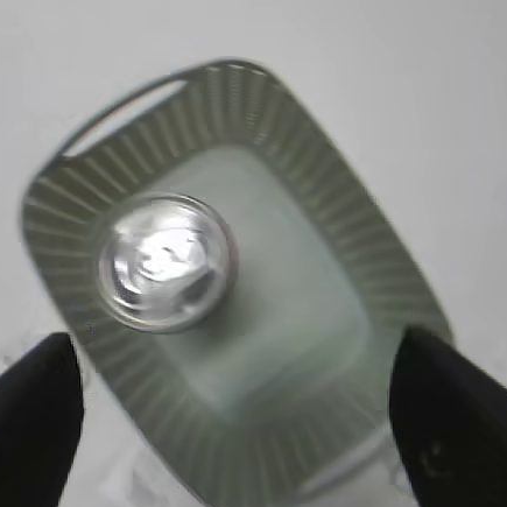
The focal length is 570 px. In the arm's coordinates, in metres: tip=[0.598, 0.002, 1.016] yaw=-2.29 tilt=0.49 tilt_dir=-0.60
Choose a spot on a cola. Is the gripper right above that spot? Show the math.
Cola: at (163, 260)
Spot straight below the gripper: (258, 323)
Gap right in the picture ≈ -0.035 m
Gap up in the picture ≈ 0.032 m
Picture right, in the arm's axes = (cos(yaw), sin(yaw)) = (cos(-2.29), sin(-2.29)) = (-0.659, -0.752)
Picture up, in the arm's axes = (-sin(yaw), cos(yaw)) = (0.752, -0.659)
Move = gap right × picture right + gap up × picture up = -0.035 × (-0.659, -0.752) + 0.032 × (0.752, -0.659) = (0.047, 0.005) m
Target = tip + move = (0.598, 0.002) + (0.047, 0.005) = (0.645, 0.007) m
Length of the move = √(0.047² + 0.005²) = 0.047 m
Lined up (within 0.02 m)? 0.047 ≥ 0.02, so no
